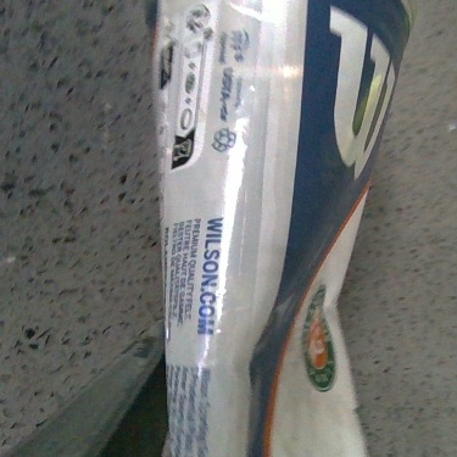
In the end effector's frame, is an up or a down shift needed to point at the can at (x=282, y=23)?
up
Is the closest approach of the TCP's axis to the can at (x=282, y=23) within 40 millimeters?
no
